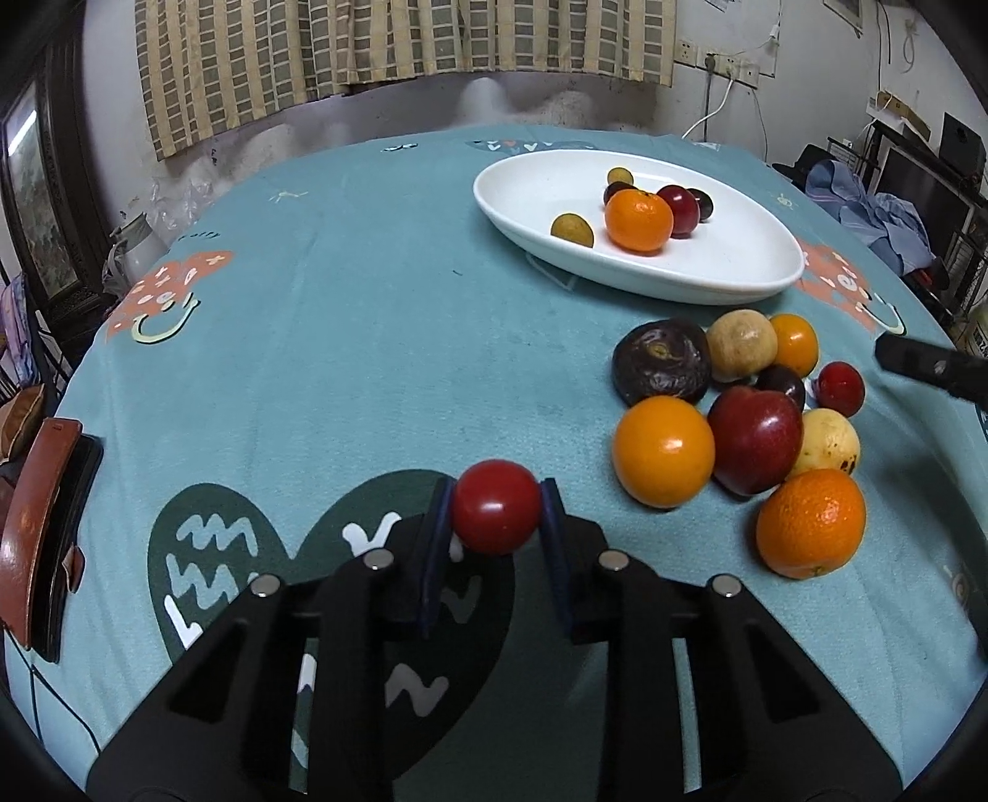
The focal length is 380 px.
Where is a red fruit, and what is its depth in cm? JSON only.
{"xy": [495, 496], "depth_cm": 10.5}
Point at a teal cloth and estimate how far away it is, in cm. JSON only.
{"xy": [372, 332], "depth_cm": 18.6}
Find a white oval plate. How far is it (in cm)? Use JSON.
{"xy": [742, 257], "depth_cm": 23.5}
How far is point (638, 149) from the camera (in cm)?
42.0
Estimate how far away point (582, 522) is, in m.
0.095
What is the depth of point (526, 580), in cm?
10.8
